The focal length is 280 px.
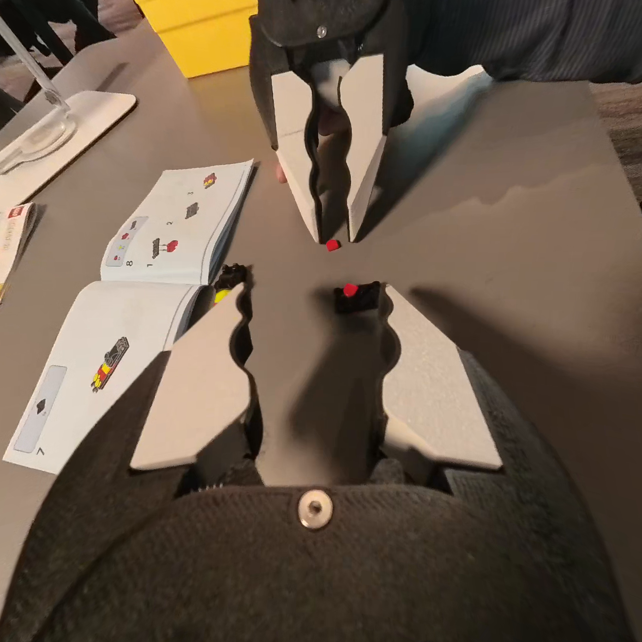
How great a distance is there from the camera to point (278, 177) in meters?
0.244

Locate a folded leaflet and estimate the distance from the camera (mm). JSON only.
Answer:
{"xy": [2, 255], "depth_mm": 276}

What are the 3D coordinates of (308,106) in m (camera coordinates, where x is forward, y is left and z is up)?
(0.171, 0.007, 0.132)

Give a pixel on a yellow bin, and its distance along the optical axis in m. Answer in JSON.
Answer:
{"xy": [200, 21], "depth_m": 0.318}

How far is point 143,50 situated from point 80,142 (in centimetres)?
25.4

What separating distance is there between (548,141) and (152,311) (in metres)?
0.307

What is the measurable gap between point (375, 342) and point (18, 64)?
4639 millimetres

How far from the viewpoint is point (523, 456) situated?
6.4 centimetres

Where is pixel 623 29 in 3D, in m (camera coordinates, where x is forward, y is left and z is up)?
(0.198, -0.214, 0.207)

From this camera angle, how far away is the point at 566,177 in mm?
187

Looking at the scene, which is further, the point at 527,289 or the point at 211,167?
the point at 211,167

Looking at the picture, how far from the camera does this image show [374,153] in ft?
0.560

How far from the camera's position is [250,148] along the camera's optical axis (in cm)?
27.7

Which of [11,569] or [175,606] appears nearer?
[175,606]

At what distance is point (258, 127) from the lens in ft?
0.954

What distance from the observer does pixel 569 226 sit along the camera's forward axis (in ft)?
0.564

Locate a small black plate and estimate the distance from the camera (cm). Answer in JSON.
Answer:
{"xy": [358, 298], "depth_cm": 17.1}

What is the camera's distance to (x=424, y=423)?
2.76 inches

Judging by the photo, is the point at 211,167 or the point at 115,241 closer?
the point at 115,241

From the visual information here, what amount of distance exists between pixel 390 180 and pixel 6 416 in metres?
0.324
